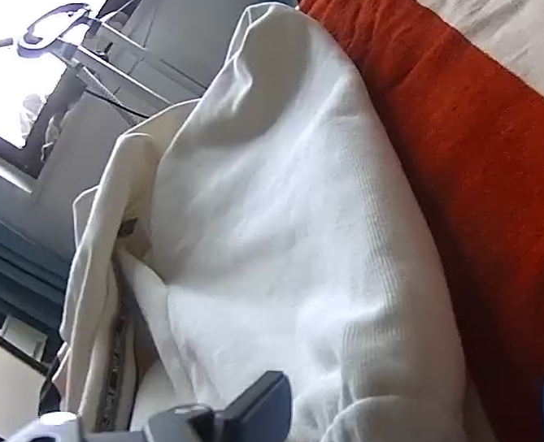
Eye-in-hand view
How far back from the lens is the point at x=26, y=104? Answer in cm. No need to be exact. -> 196
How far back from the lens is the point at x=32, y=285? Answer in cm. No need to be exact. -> 198
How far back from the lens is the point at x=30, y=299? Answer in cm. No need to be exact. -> 199
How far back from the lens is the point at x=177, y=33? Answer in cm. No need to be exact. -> 176
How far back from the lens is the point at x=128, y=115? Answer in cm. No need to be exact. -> 179
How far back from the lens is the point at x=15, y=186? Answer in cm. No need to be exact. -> 196
